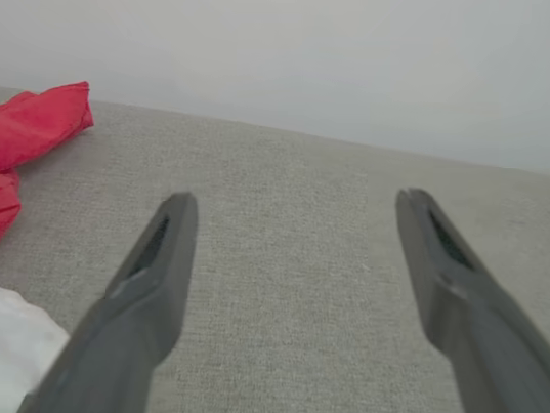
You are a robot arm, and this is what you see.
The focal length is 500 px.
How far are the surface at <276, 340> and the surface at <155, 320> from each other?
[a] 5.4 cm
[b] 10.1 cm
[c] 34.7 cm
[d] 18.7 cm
[d] 18.7 cm
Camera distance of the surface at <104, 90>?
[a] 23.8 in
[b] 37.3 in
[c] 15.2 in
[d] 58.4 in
[a] 23.8 in
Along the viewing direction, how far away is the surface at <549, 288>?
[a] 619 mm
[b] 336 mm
[b] 336 mm
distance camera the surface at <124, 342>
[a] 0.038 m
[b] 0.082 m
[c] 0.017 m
[b] 0.082 m
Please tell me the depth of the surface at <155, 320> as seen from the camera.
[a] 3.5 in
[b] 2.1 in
[a] 3.5 in
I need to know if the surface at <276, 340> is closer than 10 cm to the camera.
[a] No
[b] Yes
[a] No
